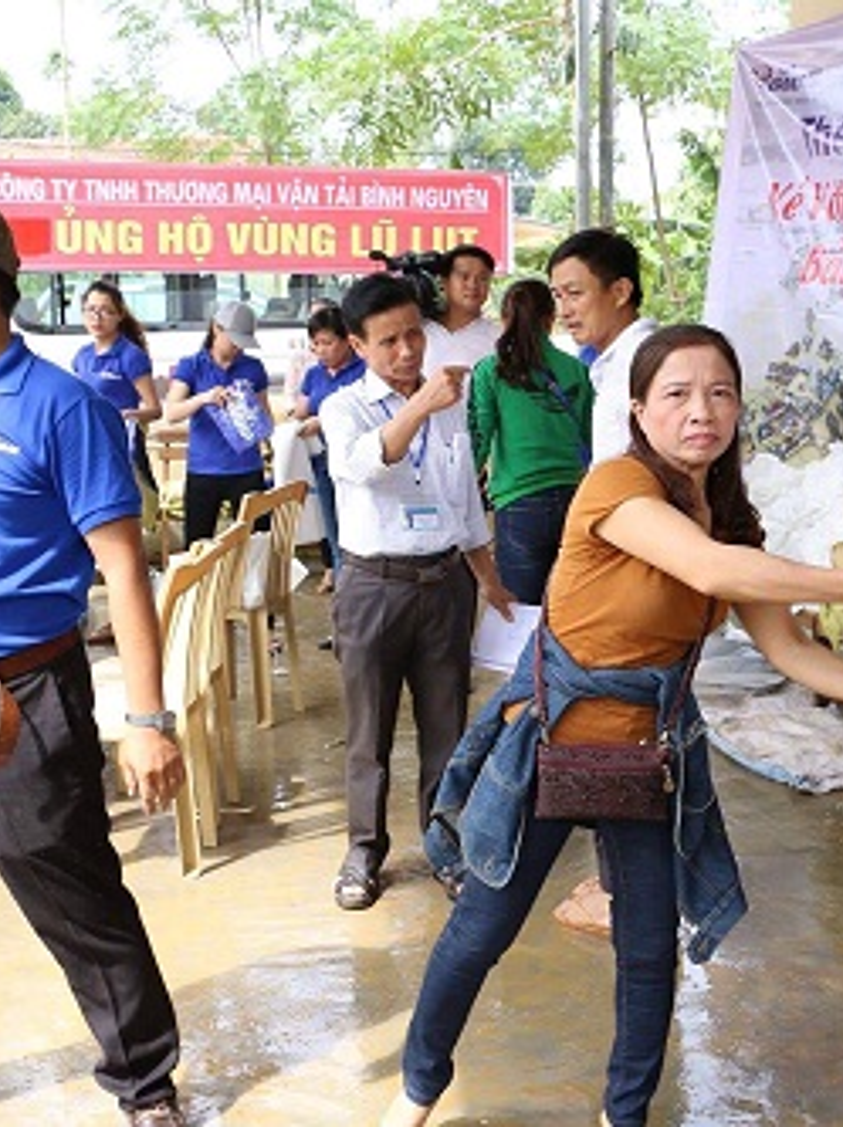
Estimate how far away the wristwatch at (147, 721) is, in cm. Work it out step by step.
Edges: (125, 715), (176, 727)
Physical span ~ 8.8 cm
Span in pixels = sqrt((176 - 125)**2 + (727 - 715)**2) = 52 px
Focal length ~ 1620 px
Depth = focal length * physical span / span in pixels = 1620 * 8.8 / 52 = 274.2 cm
